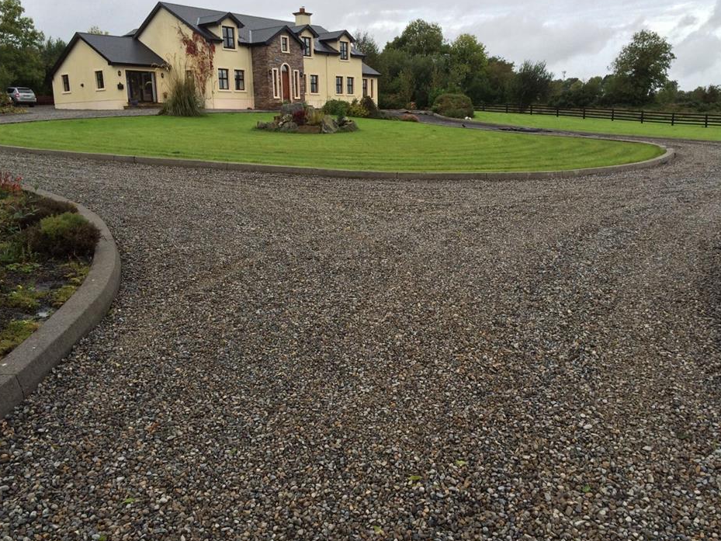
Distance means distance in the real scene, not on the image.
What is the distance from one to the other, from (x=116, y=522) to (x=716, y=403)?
364 cm

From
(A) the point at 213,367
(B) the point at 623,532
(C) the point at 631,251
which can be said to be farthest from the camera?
(C) the point at 631,251

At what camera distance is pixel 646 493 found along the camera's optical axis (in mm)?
2992

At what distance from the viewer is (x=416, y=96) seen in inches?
2225

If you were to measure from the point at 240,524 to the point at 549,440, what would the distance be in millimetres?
1798

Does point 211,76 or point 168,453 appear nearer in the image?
point 168,453

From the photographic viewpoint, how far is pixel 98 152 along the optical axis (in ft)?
50.1

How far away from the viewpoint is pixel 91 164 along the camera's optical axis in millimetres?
13871

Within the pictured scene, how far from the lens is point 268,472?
3.21m

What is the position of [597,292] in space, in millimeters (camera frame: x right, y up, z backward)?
(2346, -215, -5832)

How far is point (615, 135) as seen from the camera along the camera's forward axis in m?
26.3

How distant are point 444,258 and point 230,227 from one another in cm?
312

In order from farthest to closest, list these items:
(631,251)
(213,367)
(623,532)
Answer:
(631,251), (213,367), (623,532)

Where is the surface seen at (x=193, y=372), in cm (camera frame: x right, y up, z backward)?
(-120, -74, -429)

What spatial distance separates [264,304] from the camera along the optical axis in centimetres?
556

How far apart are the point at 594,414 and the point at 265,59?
135 feet

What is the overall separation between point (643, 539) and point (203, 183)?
10499 mm

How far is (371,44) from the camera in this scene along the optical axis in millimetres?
65583

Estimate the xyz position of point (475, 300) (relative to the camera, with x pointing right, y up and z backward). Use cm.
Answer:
(109, -29, -563)

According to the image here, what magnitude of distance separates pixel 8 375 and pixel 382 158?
41.8 ft

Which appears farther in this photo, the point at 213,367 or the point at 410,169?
the point at 410,169

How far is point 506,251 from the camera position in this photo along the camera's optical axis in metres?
7.25

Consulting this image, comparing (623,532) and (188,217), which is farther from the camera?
(188,217)
